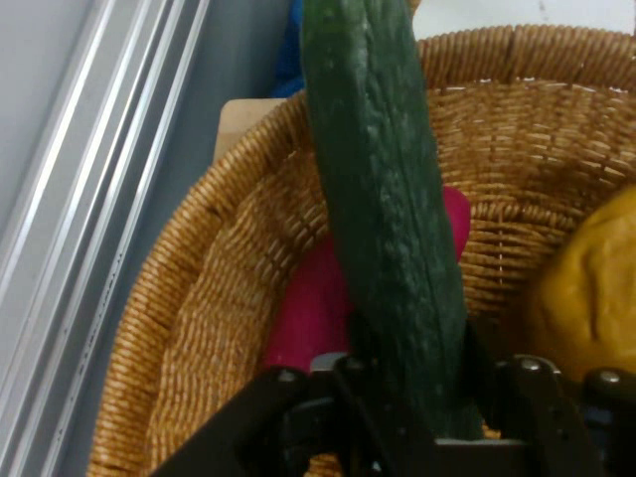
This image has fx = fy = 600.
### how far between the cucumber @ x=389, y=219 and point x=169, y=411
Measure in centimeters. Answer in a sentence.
A string stretched from the cucumber @ x=389, y=219 to point x=169, y=411 would measure 13.0 cm.

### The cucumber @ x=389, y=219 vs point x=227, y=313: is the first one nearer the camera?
Yes.

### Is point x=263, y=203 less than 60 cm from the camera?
Yes.

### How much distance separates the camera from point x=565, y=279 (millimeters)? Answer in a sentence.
The camera is separated from point x=565, y=279 by 202 mm.

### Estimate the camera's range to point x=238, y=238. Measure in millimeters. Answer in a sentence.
Point x=238, y=238 appears at a camera distance of 242 mm.

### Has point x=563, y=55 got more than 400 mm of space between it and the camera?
No.

